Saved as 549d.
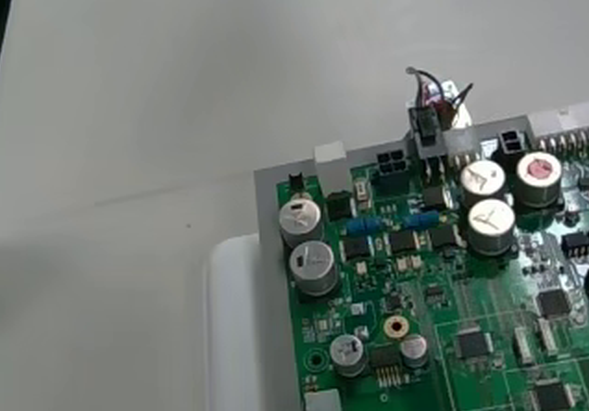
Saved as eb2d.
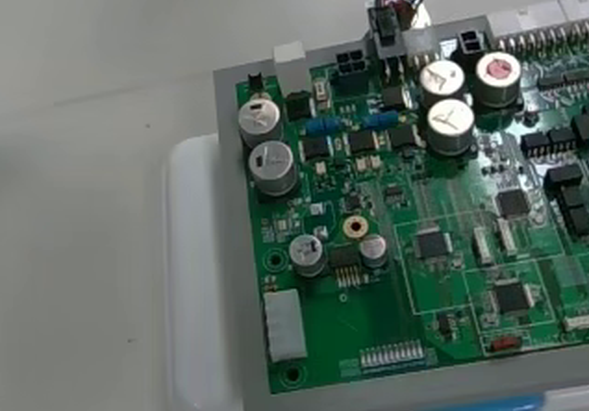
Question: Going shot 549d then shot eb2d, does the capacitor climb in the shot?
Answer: yes

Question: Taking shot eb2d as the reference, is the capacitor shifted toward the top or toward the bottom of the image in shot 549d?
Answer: toward the bottom

